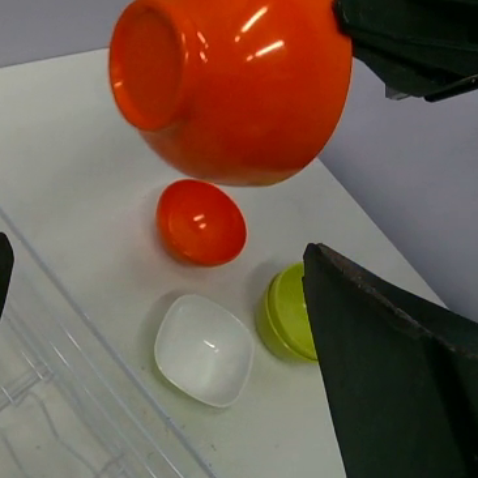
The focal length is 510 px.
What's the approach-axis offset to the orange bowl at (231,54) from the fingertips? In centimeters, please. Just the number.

7.3

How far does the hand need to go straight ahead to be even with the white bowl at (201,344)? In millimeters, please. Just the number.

143

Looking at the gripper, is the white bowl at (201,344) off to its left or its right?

right

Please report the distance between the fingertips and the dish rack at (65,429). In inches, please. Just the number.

14.7

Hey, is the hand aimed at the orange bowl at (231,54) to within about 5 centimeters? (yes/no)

yes

